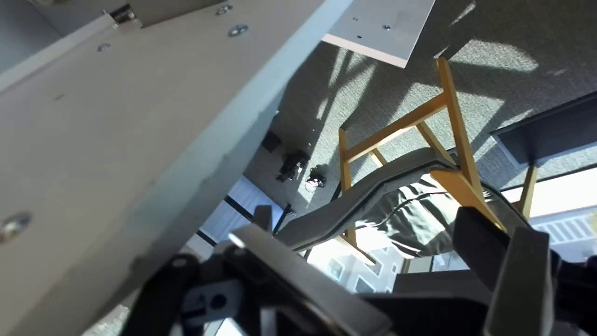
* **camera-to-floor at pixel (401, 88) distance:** 1.58 m
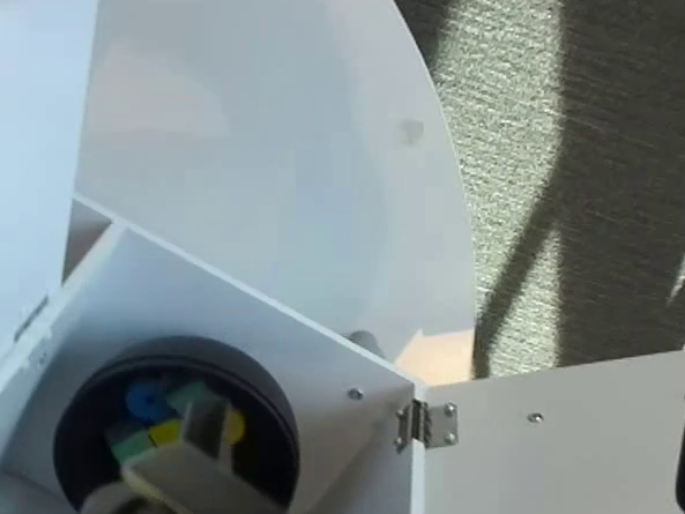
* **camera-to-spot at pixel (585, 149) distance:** 1.36 m
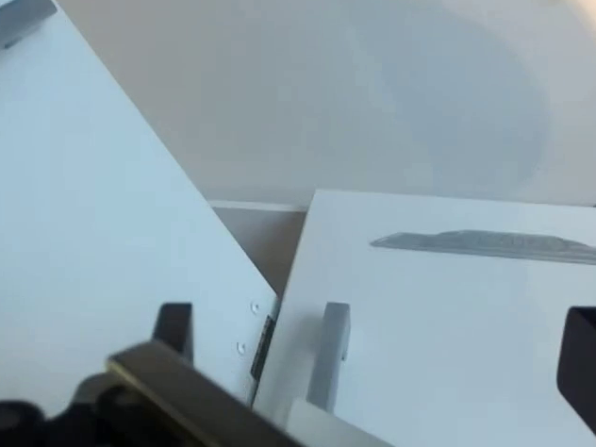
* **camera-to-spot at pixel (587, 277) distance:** 0.40 m
